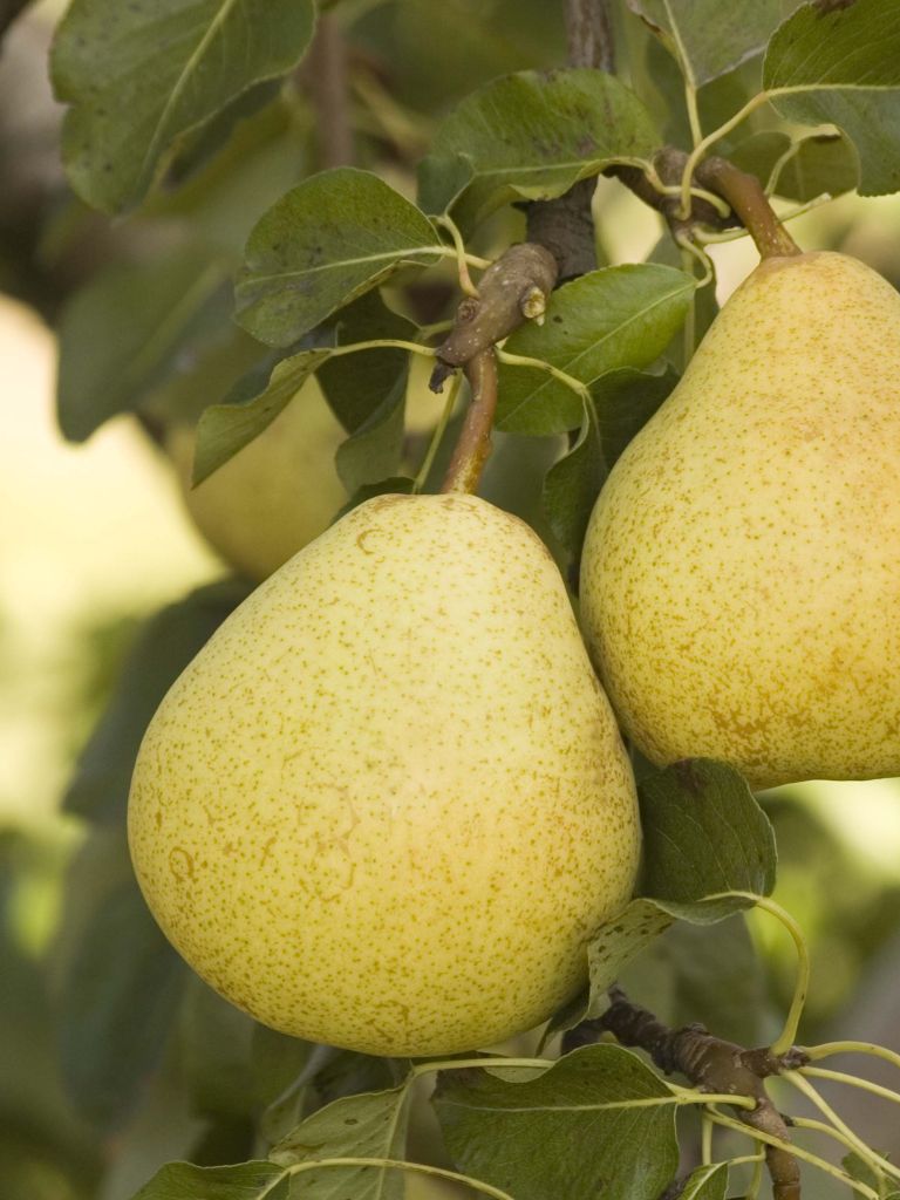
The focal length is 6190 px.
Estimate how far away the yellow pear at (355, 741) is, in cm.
90.0
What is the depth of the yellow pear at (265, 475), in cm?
109.8
